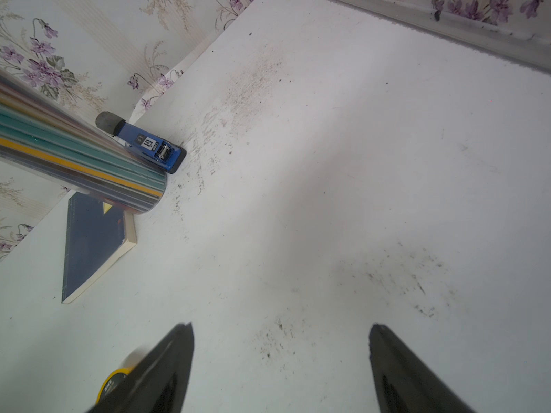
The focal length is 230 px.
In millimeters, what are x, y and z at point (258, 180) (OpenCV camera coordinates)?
(-19, -26, 247)

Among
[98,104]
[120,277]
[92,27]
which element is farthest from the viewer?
[98,104]

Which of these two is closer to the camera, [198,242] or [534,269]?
[534,269]

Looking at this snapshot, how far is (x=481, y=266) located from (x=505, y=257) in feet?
0.04

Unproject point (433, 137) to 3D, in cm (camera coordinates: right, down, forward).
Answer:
(12.7, -5.2, 18.6)

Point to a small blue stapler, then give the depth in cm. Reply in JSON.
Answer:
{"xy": [154, 147], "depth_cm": 30.1}

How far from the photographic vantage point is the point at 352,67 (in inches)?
9.90

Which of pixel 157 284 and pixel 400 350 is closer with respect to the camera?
pixel 400 350

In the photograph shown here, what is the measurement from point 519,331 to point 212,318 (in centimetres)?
21.1

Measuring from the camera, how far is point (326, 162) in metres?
0.22

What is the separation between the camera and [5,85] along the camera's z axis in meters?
0.18

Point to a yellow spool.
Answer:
(114, 378)

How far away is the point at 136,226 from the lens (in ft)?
1.01

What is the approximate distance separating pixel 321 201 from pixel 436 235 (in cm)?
8.7

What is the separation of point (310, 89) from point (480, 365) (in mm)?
259

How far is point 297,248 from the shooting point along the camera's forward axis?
0.658ft

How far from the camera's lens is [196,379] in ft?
0.65

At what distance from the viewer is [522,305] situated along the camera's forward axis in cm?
13.1

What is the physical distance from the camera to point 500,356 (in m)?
0.13
